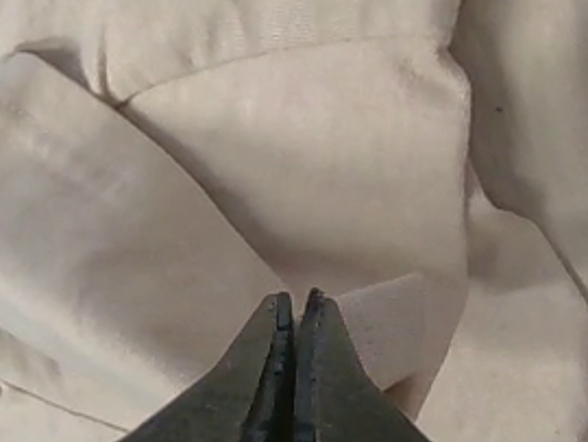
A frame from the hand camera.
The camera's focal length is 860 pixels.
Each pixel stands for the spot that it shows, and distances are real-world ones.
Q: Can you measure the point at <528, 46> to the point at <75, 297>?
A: ~0.119 metres
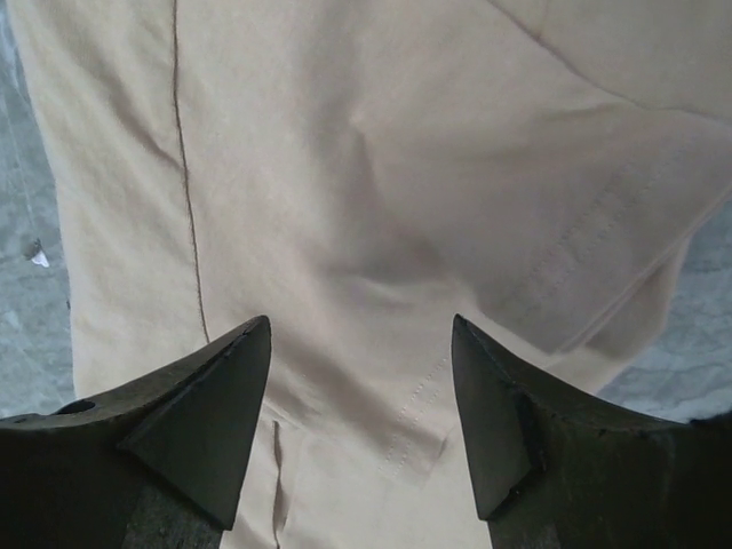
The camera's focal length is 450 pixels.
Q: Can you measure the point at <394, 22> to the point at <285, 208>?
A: ~0.075 metres
